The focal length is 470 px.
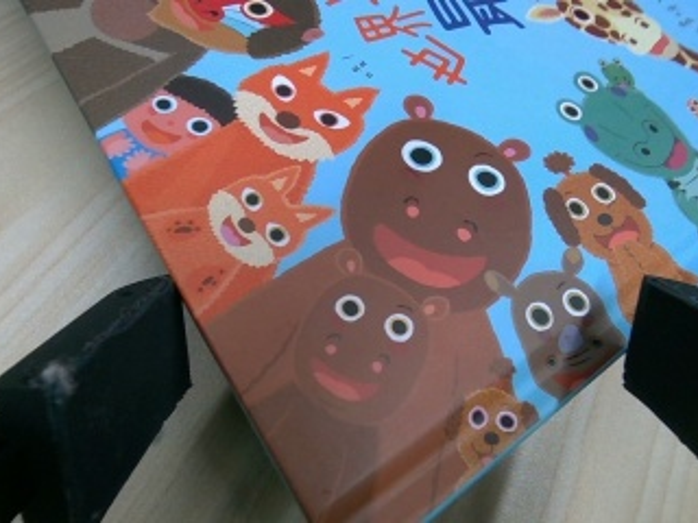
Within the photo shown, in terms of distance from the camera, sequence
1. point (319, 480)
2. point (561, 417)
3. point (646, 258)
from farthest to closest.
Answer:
point (561, 417), point (646, 258), point (319, 480)

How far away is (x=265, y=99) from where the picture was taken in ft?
0.326

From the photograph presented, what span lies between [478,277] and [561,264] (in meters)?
0.019

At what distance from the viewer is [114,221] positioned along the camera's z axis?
0.127m

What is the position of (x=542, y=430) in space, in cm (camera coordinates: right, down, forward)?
(5.0, 4.4, 12.0)

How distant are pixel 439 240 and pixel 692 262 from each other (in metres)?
0.057

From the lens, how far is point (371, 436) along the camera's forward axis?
0.076 metres

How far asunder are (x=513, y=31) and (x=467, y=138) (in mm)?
46

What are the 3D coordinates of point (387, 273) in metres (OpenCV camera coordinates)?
(0.007, 0.002, 0.088)

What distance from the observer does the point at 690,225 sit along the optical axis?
0.339 ft

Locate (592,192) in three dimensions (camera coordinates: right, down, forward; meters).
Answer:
(0.054, -0.015, 0.102)

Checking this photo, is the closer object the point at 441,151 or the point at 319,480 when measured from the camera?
the point at 319,480

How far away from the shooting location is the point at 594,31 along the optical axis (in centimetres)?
13.5

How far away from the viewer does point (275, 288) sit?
3.29 inches

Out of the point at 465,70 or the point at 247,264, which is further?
the point at 465,70

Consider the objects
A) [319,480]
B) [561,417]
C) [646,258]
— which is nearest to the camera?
[319,480]

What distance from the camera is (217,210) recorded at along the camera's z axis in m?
0.088

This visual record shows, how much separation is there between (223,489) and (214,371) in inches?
1.04

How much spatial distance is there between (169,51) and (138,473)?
0.091m

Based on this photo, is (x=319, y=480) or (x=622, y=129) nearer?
(x=319, y=480)

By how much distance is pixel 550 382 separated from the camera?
0.084 m

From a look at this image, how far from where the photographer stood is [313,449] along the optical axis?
74 millimetres

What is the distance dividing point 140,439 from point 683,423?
3.41 inches
